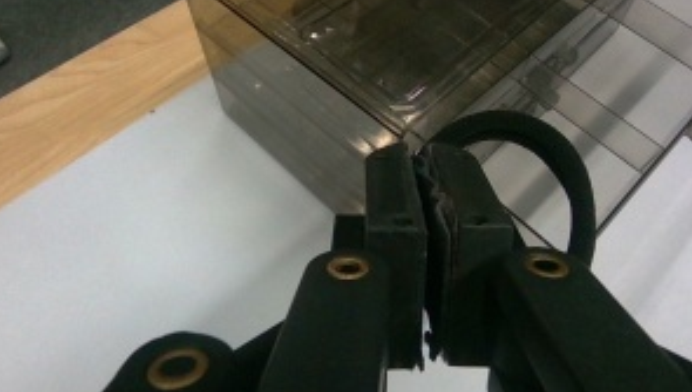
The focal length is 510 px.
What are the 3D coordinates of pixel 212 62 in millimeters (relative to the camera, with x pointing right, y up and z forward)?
(-68, 69, 260)

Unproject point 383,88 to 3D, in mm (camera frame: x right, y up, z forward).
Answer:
(14, 39, 180)

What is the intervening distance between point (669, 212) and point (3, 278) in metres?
0.346

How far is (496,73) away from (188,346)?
16.8cm

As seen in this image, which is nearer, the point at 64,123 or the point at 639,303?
the point at 639,303

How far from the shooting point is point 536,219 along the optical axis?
26.9 cm

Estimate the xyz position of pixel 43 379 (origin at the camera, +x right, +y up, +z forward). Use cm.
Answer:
(-13.4, -8.1, 23.6)

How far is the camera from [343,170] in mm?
224

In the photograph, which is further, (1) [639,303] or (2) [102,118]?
(2) [102,118]

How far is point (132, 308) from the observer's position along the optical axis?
0.250m

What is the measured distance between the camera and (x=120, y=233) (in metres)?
0.269

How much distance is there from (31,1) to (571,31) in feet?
4.686

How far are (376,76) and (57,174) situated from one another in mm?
199

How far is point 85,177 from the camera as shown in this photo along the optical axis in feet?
0.935

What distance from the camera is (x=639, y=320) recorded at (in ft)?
0.798

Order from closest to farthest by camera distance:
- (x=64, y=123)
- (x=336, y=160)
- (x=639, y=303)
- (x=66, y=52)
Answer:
1. (x=336, y=160)
2. (x=639, y=303)
3. (x=64, y=123)
4. (x=66, y=52)

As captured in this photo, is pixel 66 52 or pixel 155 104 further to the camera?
pixel 66 52

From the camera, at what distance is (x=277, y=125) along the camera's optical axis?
249 millimetres

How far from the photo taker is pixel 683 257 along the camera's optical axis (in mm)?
258

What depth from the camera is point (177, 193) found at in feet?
0.917

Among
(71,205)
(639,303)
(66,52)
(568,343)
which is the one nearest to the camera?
(568,343)

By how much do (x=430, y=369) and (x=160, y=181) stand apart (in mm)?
172

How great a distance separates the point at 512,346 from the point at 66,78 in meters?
0.360
